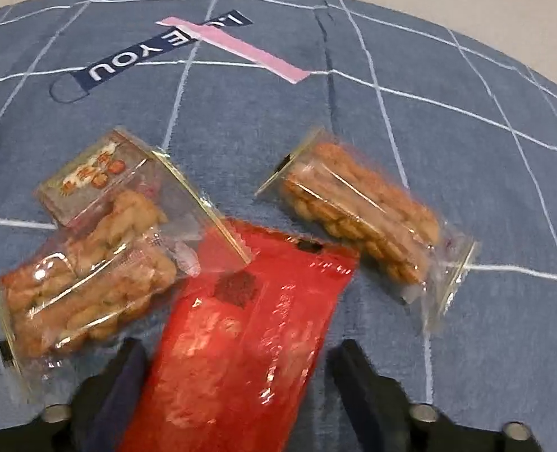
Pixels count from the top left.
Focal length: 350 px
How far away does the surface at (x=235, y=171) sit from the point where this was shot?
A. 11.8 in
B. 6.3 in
B
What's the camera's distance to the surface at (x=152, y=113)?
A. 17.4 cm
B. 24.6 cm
A
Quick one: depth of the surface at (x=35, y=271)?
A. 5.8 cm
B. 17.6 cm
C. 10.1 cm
C
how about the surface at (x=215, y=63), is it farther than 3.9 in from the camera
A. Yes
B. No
A
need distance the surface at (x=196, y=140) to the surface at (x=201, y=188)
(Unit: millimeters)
31 mm
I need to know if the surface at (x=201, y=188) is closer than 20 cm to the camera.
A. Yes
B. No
A
